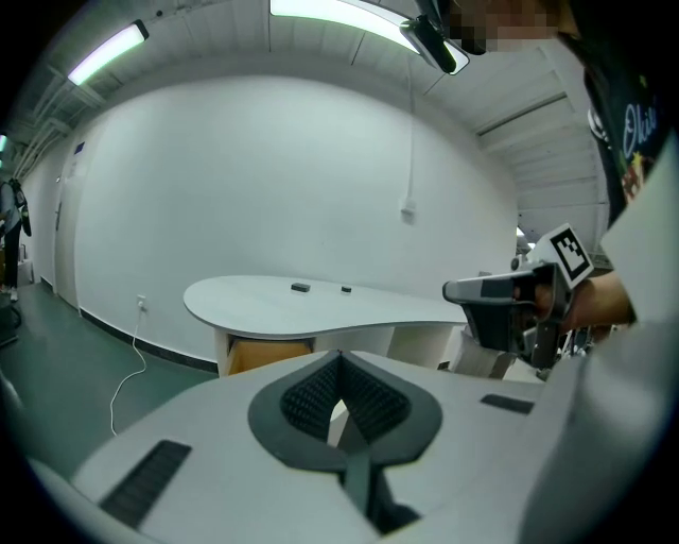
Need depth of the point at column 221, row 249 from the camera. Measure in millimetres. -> It's 808 mm away.
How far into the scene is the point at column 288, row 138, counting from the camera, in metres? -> Looks like 0.798 m.
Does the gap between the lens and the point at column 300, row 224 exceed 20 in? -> yes
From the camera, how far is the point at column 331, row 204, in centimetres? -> Close to 91.5 cm.
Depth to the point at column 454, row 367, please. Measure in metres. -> Roughly 1.336 m.
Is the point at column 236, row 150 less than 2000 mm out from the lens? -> yes
